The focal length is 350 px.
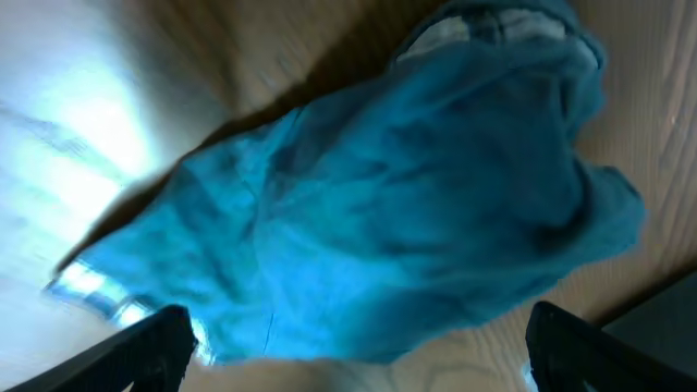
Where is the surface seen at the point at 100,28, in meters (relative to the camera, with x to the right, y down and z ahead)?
(-0.070, -0.047, 0.098)

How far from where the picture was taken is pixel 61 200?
11.9cm

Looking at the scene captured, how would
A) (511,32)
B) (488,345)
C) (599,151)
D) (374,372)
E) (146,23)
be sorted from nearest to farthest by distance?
(146,23) → (511,32) → (599,151) → (374,372) → (488,345)

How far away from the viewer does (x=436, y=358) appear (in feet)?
0.918

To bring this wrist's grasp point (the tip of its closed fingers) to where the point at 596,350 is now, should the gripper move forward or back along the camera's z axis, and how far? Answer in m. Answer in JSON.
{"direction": "back", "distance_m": 0.028}

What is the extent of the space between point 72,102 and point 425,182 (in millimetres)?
112

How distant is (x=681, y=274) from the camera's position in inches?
14.39

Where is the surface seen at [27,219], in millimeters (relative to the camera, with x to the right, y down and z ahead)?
(-109, 8, 118)

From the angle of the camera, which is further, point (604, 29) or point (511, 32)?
point (604, 29)

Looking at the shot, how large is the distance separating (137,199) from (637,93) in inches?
9.82

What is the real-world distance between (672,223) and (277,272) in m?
0.339

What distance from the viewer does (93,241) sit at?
131 millimetres

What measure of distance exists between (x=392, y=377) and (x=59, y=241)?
236 millimetres

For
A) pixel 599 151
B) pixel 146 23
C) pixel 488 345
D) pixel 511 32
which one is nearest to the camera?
pixel 146 23

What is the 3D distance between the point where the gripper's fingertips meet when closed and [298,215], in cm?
4.0

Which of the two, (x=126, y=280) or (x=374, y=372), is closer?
(x=126, y=280)

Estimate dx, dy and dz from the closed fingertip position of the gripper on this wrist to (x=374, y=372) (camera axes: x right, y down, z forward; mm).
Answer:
(18, 96, 162)

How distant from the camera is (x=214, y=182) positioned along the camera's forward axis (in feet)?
0.417

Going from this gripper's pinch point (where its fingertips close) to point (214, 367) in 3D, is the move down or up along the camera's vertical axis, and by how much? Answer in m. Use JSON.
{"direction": "down", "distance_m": 0.061}

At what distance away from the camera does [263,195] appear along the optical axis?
0.419 feet

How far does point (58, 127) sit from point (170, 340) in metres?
0.075

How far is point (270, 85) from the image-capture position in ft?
0.405

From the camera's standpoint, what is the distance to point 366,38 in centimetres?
12.5

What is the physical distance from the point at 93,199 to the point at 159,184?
22 millimetres

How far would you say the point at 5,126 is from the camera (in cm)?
10.3

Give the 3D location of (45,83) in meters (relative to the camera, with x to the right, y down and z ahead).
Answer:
(-0.088, -0.032, 0.100)
